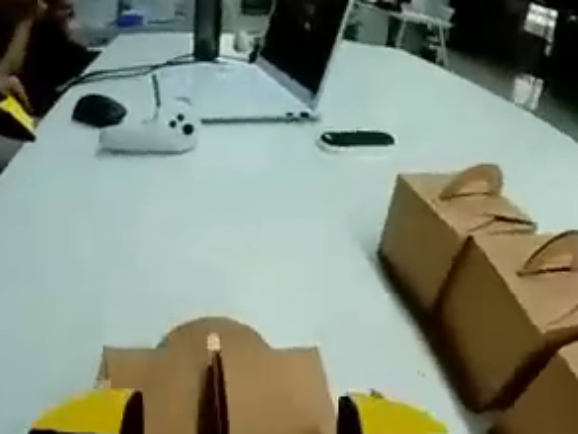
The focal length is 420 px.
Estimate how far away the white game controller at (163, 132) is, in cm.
54.6
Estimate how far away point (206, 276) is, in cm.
33.8
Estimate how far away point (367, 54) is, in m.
1.374
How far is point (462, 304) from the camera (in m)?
0.261
